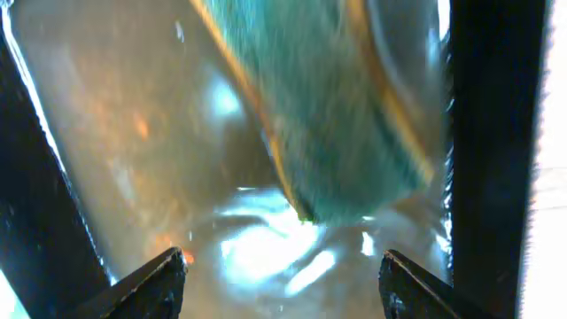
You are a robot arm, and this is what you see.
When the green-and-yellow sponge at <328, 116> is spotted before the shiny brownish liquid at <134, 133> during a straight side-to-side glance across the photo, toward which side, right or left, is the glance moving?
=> Left
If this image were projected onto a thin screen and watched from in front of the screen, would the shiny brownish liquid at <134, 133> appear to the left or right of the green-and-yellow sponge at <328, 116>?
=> Left
